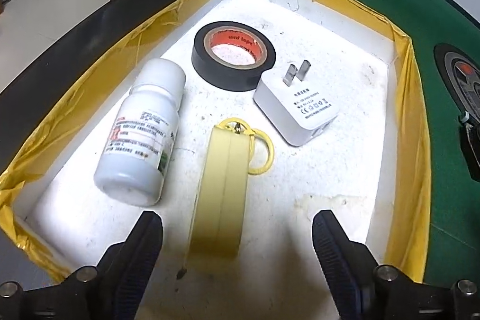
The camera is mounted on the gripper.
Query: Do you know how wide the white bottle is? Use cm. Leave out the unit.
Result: 3.3
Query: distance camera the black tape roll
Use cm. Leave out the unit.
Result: 21.7
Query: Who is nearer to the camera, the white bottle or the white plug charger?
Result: white bottle
